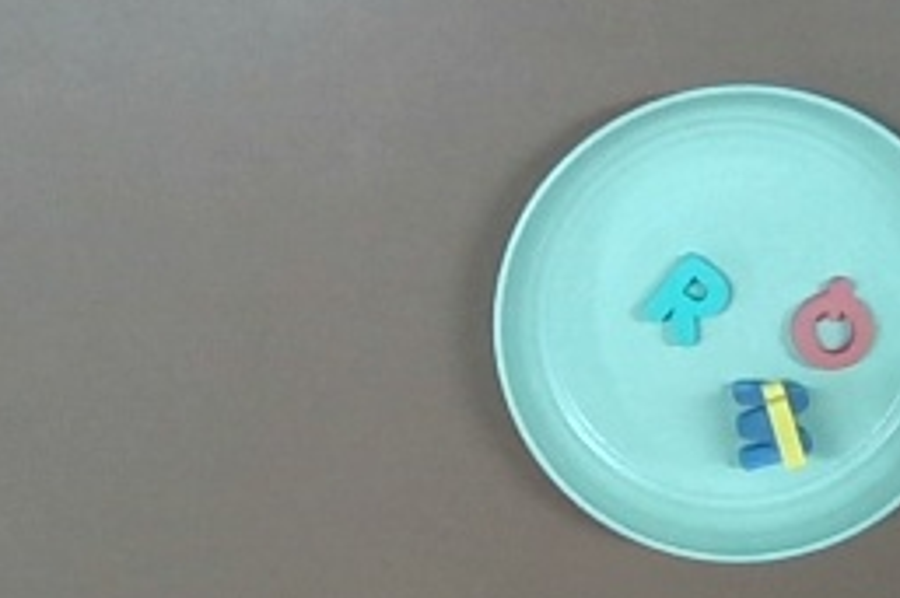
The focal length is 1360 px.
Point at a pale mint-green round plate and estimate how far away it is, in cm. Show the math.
Pixel: (768, 183)
Endpoints: (740, 85), (740, 561)
Apparent size = 561 − 85 = 476 px
Real size ≈ 19.9 cm
Depth = focal length × real size / apparent size = 1360 × 19.9 / 476 = 56.9 cm
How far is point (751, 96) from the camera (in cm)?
53.7
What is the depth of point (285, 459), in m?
0.61
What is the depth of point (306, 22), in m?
0.57
